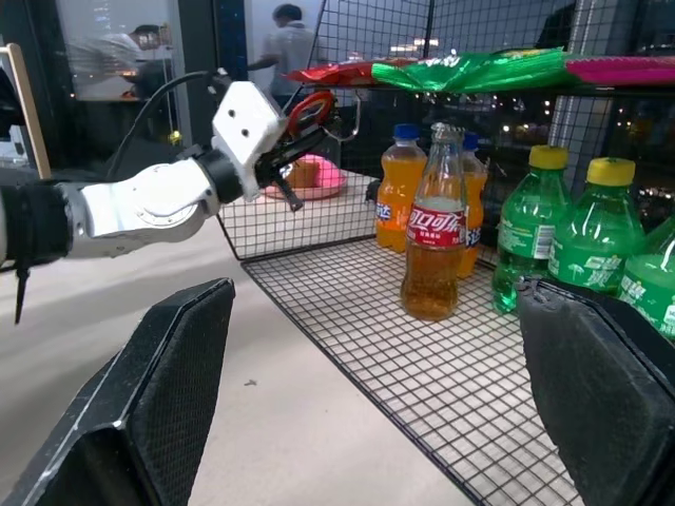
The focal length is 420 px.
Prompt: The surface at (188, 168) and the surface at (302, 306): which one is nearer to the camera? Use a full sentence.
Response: Looking at the surface at (188, 168) and the surface at (302, 306), what sits nearer the lens is the surface at (188, 168).

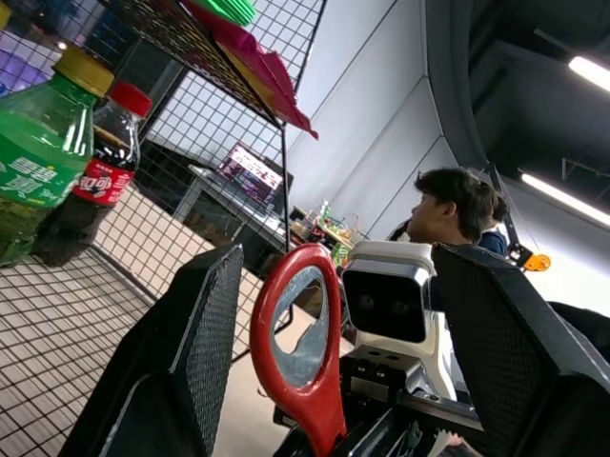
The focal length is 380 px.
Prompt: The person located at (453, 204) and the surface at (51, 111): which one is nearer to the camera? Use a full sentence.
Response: Looking at the person located at (453, 204) and the surface at (51, 111), what sits nearer the lens is the surface at (51, 111).

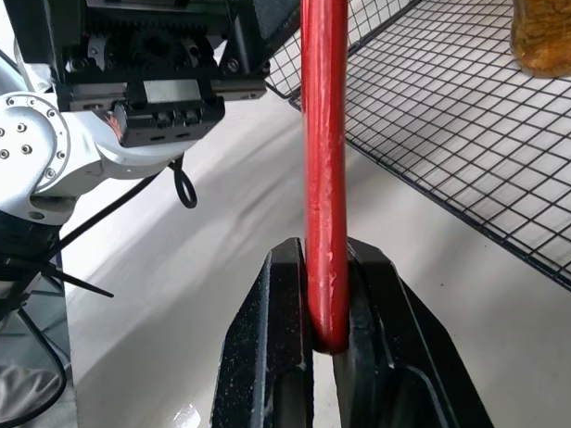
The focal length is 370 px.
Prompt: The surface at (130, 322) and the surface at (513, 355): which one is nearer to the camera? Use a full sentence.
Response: Looking at the surface at (130, 322) and the surface at (513, 355), what sits nearer the lens is the surface at (513, 355).

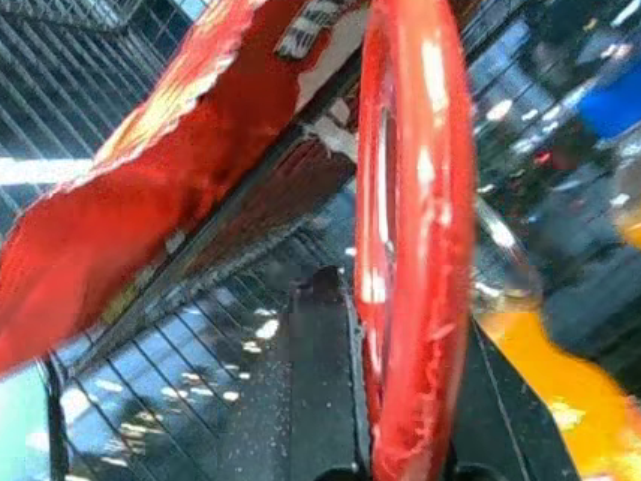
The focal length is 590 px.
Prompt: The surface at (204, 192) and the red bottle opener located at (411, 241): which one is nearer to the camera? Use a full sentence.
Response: Looking at the surface at (204, 192) and the red bottle opener located at (411, 241), what sits nearer the lens is the red bottle opener located at (411, 241).

